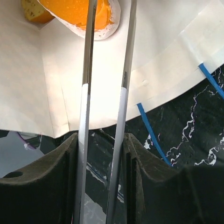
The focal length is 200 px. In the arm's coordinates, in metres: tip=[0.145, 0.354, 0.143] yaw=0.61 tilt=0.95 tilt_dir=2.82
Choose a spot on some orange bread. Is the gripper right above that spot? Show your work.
Orange bread: at (73, 9)
Spot straight below the gripper: (170, 115)
Offset right in the picture: about -0.099 m
Offset up in the picture: about 0.125 m
Picture right, in the arm's axes = (cos(yaw), sin(yaw)) = (cos(0.61), sin(0.61)) = (0.820, 0.573)
Picture up, in the arm's axes = (-sin(yaw), cos(yaw)) = (-0.573, 0.820)
Move = offset right * picture right + offset up * picture up = -0.099 * (0.820, 0.573) + 0.125 * (-0.573, 0.820) = (-0.153, 0.046) m
New position = tip + move = (0.145, 0.354) + (-0.153, 0.046) = (-0.008, 0.400) m
Distance to move = sqrt((-0.153)^2 + 0.046^2) = 0.160 m
Lined up (within 0.02 m)? 0.160 >= 0.02, so no
